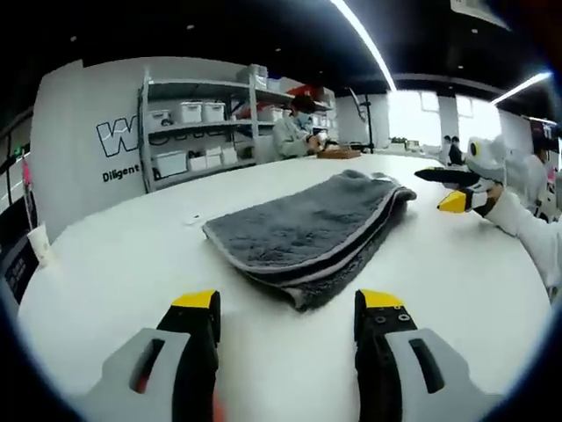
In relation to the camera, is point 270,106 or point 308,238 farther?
point 270,106

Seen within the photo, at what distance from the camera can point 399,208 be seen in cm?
29.3

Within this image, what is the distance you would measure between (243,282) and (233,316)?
0.136 feet

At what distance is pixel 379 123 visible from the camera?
519.1cm

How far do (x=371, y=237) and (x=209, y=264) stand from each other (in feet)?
0.601

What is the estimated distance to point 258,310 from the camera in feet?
0.418

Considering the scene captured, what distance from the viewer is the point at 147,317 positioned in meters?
0.107

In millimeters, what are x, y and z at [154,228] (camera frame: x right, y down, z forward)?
(-255, 35, 300)

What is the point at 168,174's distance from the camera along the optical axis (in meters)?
1.878

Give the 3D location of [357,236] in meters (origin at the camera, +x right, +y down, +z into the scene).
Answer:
(0.074, 0.027, 0.175)

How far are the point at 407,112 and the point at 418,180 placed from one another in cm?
595.2

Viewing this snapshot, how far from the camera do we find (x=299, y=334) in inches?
4.10

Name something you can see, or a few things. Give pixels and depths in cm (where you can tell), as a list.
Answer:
- white table (114, 264)
- folded grey towel (303, 229): 19.9 cm
- person (295, 132): 156.3 cm

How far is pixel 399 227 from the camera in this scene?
23.0cm

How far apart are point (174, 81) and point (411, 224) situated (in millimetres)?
2366

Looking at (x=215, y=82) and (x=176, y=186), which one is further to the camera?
(x=215, y=82)

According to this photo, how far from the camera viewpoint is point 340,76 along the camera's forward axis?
12.986 ft

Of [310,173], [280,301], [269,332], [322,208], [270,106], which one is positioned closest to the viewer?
[269,332]
